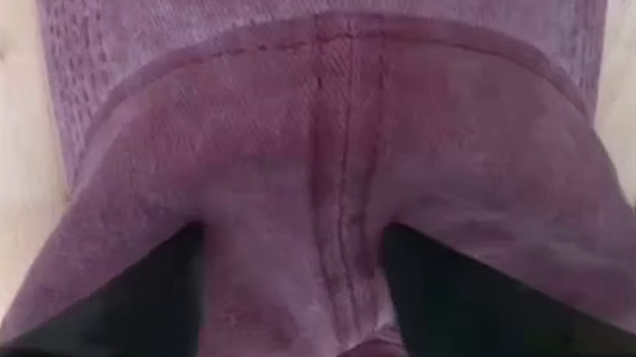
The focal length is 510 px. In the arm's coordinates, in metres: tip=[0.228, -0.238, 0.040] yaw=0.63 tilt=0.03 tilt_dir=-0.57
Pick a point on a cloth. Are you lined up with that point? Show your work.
Cloth: pixel (323, 33)
Spot straight below the gripper: (298, 240)
Gap right in the picture ≈ 0.007 m
Gap up in the picture ≈ 0.042 m
Picture right, in the arm's axes = (cos(yaw), sin(yaw)) = (cos(0.63), sin(0.63)) = (0.808, 0.589)
Picture up, in the arm's axes = (-sin(yaw), cos(yaw)) = (-0.589, 0.808)
Move = gap right × picture right + gap up × picture up = 0.007 × (0.808, 0.589) + 0.042 × (-0.589, 0.808) = (-0.019, 0.038) m
New position = tip + move = (0.228, -0.238) + (-0.019, 0.038) = (0.209, -0.200) m
Distance to move = √((-0.019)² + 0.038²) = 0.042 m
Lined up (within 0.02 m)? 0.042 ≥ 0.02, so no
